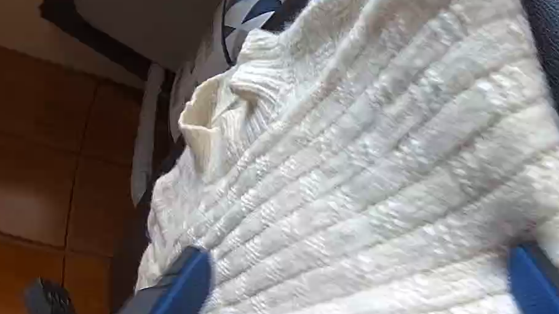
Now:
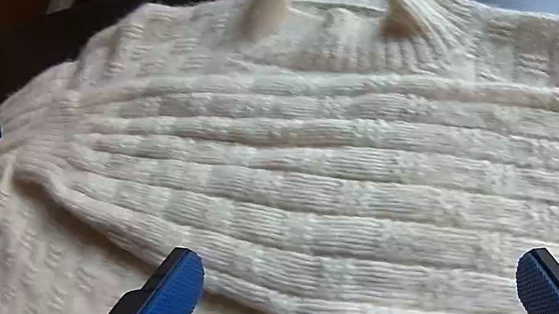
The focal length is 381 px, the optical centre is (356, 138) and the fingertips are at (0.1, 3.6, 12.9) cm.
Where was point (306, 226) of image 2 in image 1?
[241, 283]
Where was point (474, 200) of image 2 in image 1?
[299, 215]
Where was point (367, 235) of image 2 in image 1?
[262, 273]
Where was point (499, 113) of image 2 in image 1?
[298, 131]
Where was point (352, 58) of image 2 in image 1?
[239, 147]
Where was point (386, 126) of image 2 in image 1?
[252, 192]
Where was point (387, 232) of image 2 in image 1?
[268, 266]
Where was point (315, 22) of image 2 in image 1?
[219, 133]
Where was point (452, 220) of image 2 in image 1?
[293, 239]
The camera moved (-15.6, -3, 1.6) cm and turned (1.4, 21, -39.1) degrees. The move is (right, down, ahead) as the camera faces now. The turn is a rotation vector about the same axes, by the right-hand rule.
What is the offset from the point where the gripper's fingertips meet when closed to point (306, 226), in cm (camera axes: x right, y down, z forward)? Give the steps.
In image 1: (241, 283)
Lens distortion: too large to triangulate
Estimated depth ≈ 14.7 cm
Right of the camera = (x - centre x) · depth / focal length = (306 - 356) · 14.7 / 381 = -1.9 cm
Down from the camera = (y - centre y) · depth / focal length = (226 - 138) · 14.7 / 381 = 3.4 cm
Offset = (right, down, depth) - fingertips = (-1.9, 3.4, 14.7) - (0.1, 3.6, 12.9) = (-2.0, -0.2, 1.8) cm
If I closed now, would that point be between the fingertips? no
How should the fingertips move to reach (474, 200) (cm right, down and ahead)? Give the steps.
In image 1: (299, 215)
Lens distortion: small
Corrected for the turn = (299, 215) rotated by (-1.4, -21, 39.1) degrees = (103, 124)
Parallax in x = 103 - 474 = -371 px
Pixels from centre = 103 - 356 = -253 px
Depth = (focal length · move right - pixels from centre · move ahead) / parallax = (381 · (-15.6) - (-253) · 1.6) / (-371) = (-5943.6 - (-404.8)) / (-371) = -5538.8 / (-371) = 14.9 cm
Right of the camera ≈ 4.8 cm
Down from the camera ≈ 2.5 cm
Offset = (right, down, depth) - fingertips = (4.8, 2.5, 14.9) - (0.1, 3.6, 12.9) = (4.7, -1.1, 2.0) cm
If I closed now, would that point be between the fingertips? no
